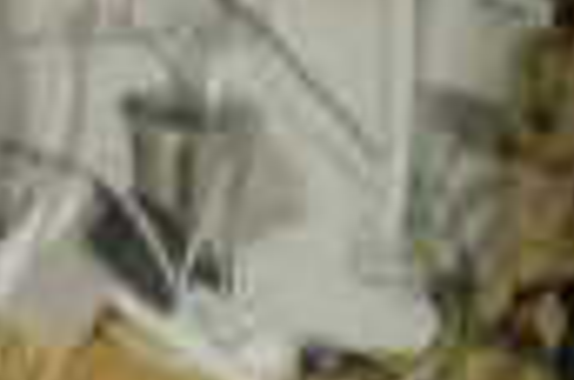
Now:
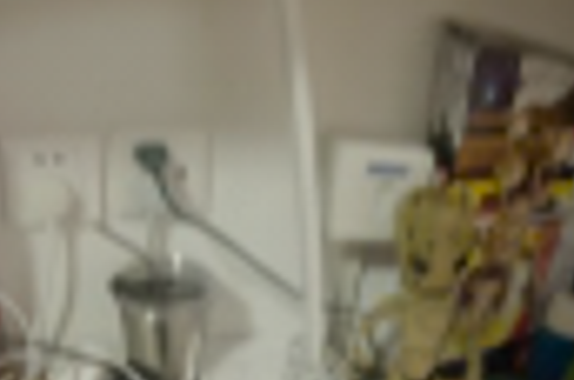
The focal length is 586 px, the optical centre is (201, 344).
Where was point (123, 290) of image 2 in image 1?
[138, 109]
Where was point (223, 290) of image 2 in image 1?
[272, 144]
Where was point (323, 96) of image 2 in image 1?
out of view
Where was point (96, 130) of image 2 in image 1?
out of view
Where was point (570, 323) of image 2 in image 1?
out of view
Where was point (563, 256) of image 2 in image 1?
out of view
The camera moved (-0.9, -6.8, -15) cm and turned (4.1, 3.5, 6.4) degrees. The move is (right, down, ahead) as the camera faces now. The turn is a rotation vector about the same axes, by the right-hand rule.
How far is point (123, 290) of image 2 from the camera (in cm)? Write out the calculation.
In image 1: (138, 109)
Lens distortion: too large to triangulate
Estimated depth ≈ 49.8 cm
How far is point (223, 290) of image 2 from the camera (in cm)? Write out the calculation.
In image 1: (272, 144)
Lens distortion: too large to triangulate
Estimated depth ≈ 58.9 cm
